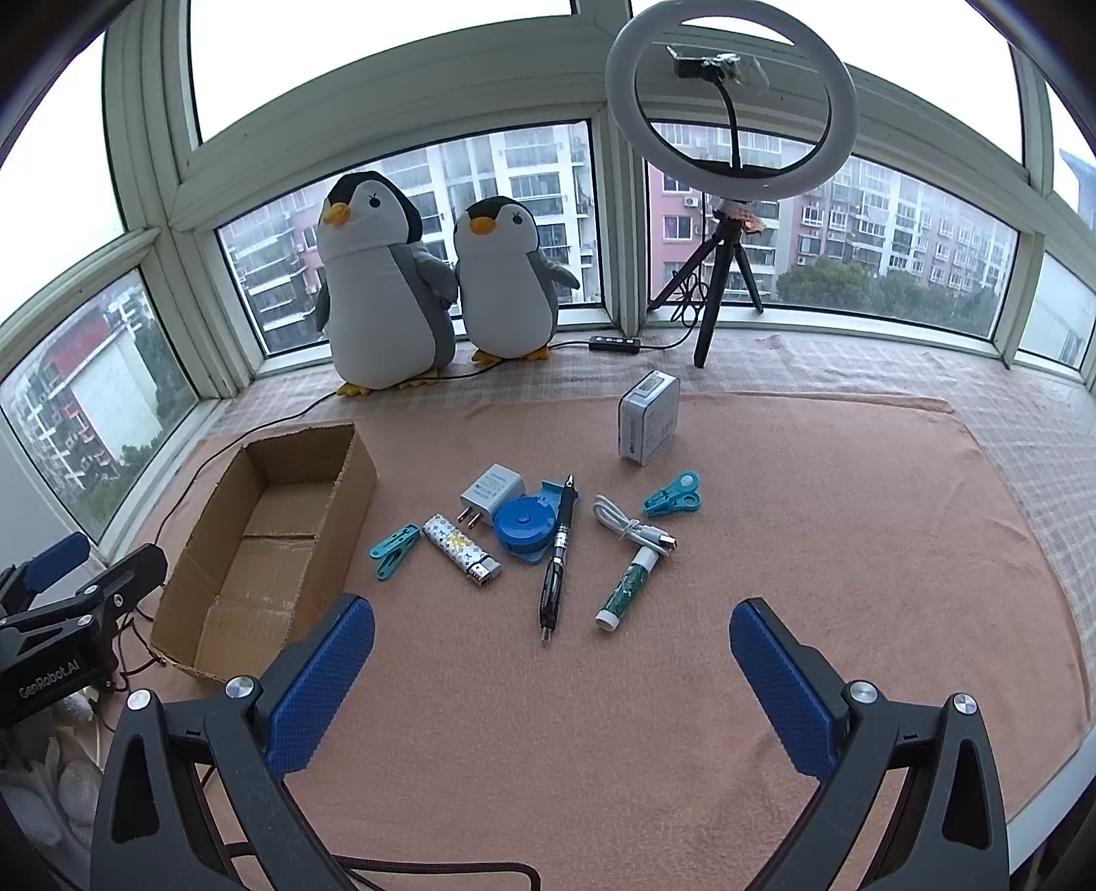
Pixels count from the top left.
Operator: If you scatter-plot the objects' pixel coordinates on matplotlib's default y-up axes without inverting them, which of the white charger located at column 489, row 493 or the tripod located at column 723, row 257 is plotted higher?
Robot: the white charger
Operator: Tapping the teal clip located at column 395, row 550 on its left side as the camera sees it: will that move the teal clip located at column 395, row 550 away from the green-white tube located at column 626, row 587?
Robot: no
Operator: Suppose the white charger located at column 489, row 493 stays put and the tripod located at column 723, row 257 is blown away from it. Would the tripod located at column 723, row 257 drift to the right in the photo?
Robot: yes
